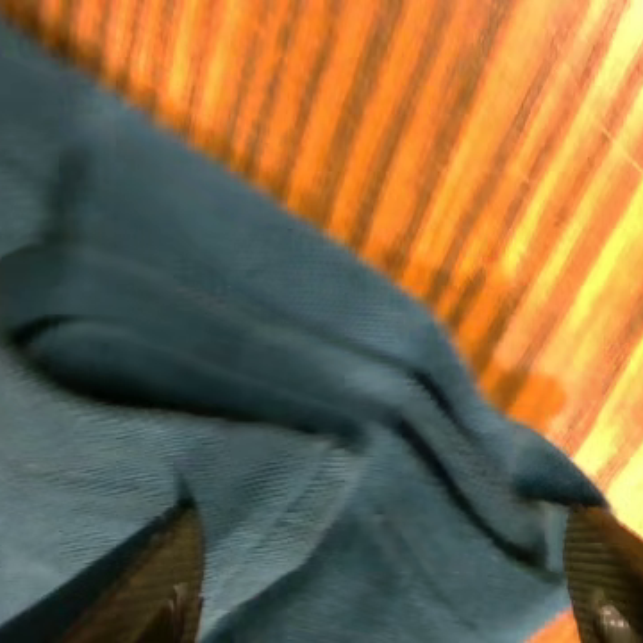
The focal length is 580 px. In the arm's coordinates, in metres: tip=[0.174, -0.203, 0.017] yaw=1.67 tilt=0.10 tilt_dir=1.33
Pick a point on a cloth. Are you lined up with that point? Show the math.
Cloth: pixel (122, 347)
Going straight down, the gripper lands at: (384, 433)
Offset right in the image: about -0.049 m
Offset up in the image: about 0.021 m
Image right, in the arm's axes = (cos(yaw), sin(yaw)) = (cos(1.67), sin(1.67)) = (-0.099, 0.995)
Image up, in the arm's axes = (-sin(yaw), cos(yaw)) = (-0.995, -0.099)
Move = offset right * image right + offset up * image up = -0.049 * (-0.099, 0.995) + 0.021 * (-0.995, -0.099) = (-0.016, -0.051) m
New position = tip + move = (0.174, -0.203) + (-0.016, -0.051) = (0.158, -0.254) m
Distance to move = sqrt((-0.016)^2 + (-0.051)^2) = 0.053 m
Lined up (within 0.02 m)? 0.053 >= 0.02, so no
